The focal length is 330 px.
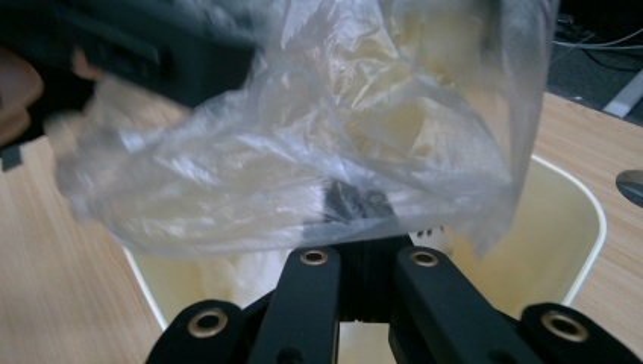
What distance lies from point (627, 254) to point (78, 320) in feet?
1.44

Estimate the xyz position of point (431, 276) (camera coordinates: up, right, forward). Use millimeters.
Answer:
(-19, 22, 65)

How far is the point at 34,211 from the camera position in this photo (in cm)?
33.9

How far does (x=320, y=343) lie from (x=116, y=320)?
0.923 ft

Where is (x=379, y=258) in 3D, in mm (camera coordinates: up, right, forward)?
(-19, 14, 80)

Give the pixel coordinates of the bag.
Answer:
[341, 137]

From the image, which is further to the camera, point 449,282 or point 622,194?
point 622,194

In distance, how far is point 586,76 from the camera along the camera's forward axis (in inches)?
55.23

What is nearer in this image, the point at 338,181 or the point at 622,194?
the point at 338,181

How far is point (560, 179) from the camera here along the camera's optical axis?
133mm

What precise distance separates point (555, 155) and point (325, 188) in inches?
13.26

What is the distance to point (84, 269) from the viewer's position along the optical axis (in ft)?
0.96

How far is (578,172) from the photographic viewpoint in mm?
314

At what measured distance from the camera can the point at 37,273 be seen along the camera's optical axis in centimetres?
29.3

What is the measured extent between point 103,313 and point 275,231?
26.0 centimetres

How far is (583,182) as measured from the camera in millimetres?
305

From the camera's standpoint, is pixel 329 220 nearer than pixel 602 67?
Yes

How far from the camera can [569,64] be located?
57.80 inches
